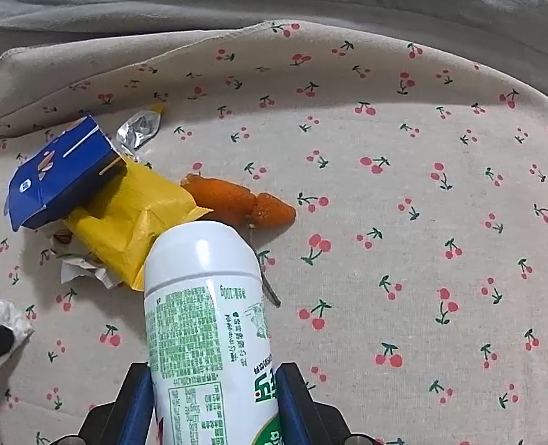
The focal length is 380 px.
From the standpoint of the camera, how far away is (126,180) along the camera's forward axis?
19.6 centimetres

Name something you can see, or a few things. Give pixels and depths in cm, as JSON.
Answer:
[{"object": "silver foil scrap", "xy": [138, 128], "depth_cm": 25.9}, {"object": "tissue", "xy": [4, 315], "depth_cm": 18.7}, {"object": "green label", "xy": [213, 380], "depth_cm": 8.9}]

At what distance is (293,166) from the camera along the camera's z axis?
22.9 cm

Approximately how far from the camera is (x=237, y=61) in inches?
9.27

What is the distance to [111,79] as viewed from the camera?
0.241 metres

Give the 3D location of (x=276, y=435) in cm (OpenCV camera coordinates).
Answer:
(0.2, 5.6, 9.0)

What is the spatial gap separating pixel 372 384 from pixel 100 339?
0.149m

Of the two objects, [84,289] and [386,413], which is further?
[84,289]

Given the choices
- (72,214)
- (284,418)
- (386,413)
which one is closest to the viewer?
(284,418)

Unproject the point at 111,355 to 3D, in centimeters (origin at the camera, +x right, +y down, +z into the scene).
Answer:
(-8.9, 7.2, 18.8)

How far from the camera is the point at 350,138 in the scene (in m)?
0.234

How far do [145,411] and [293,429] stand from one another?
4.0 centimetres

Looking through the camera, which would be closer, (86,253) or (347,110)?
(86,253)

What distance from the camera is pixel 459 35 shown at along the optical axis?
0.228 meters

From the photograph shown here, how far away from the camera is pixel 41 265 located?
0.220 m

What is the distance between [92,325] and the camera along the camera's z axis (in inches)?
7.73

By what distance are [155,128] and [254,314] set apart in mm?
193

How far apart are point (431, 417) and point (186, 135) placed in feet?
0.736
